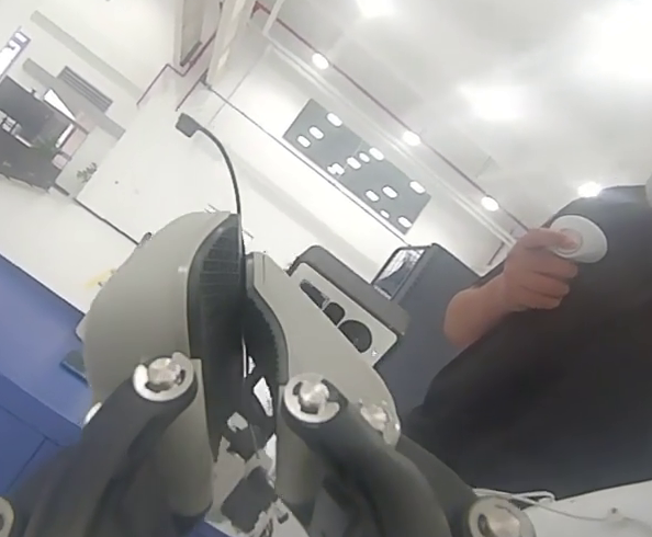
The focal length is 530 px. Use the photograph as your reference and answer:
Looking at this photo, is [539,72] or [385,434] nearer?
[385,434]

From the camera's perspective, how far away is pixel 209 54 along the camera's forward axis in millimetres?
7350

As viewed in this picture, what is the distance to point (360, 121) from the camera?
24.909ft

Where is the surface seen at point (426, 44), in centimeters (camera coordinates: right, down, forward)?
(117.9, -265.2, 636.5)

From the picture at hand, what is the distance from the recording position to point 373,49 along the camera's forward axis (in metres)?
6.84

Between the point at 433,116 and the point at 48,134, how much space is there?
16.435ft

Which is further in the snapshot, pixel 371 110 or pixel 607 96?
pixel 371 110

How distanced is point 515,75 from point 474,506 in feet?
22.10

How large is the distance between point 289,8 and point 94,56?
266.5cm

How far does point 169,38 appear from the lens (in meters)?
6.79

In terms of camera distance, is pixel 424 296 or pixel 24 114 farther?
pixel 24 114

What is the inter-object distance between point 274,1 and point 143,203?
10.668 ft

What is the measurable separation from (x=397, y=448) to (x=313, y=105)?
7.83 m

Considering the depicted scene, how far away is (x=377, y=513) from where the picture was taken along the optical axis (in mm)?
77

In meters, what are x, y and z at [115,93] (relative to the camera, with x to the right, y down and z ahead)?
(-2.744, -2.312, 6.539)

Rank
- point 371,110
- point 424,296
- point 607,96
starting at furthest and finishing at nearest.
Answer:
point 371,110 > point 607,96 > point 424,296

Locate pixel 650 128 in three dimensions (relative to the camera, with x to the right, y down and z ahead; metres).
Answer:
(3.305, -1.432, 5.753)

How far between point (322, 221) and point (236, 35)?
2911 millimetres

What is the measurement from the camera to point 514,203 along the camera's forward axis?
764.2cm

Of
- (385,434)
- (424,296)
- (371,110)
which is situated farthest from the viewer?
(371,110)

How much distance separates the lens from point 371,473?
0.265 ft

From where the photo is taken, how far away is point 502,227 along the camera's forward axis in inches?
316.83

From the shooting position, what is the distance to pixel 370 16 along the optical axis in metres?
6.45
